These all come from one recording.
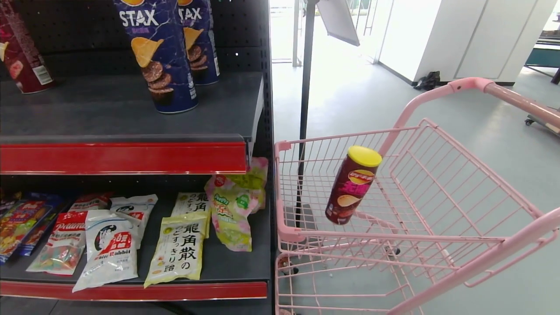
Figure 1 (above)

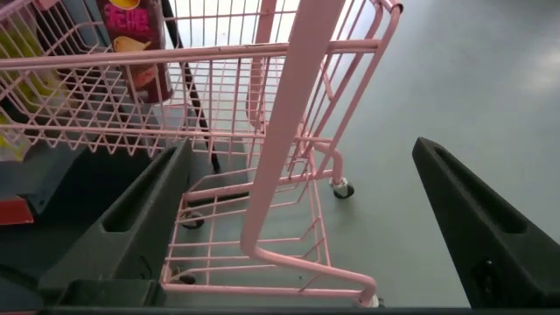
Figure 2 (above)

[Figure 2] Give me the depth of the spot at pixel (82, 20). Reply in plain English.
About 46.8 cm from the camera.
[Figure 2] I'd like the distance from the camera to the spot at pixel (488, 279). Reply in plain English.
Somewhere near 7.7 cm.
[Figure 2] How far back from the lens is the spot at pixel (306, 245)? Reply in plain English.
I'd say 75.5 cm.
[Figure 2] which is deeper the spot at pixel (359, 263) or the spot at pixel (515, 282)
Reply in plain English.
The spot at pixel (359, 263) is further away.
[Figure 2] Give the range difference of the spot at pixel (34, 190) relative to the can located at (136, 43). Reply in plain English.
Around 6.7 cm, I think.
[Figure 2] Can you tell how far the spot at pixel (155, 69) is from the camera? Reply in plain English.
Around 32.6 cm.
